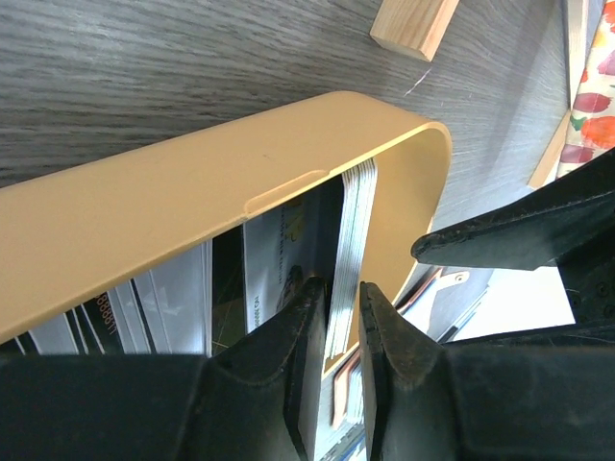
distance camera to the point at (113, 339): 105 millimeters
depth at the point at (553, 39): 356 millimeters
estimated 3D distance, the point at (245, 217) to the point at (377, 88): 121 millimeters
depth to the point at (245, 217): 82 millimeters
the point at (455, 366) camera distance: 32 millimeters
